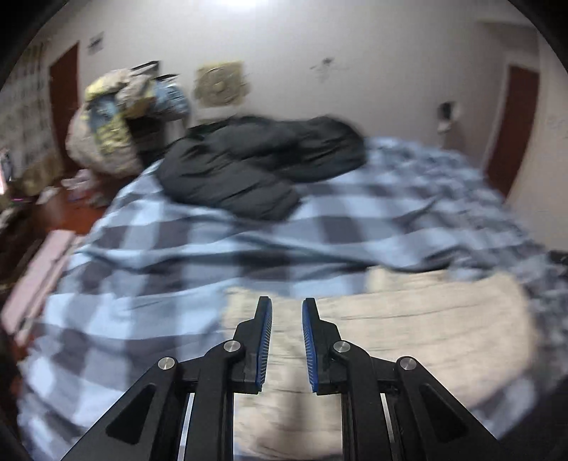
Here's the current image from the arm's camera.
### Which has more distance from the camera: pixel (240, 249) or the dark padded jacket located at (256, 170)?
dark padded jacket located at (256, 170)

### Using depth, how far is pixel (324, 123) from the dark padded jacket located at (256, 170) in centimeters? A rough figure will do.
34

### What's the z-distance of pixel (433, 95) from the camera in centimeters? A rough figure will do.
154

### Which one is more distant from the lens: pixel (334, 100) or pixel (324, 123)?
pixel (334, 100)

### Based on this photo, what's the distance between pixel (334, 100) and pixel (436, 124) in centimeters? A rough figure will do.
122

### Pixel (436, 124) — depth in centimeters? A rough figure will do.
176

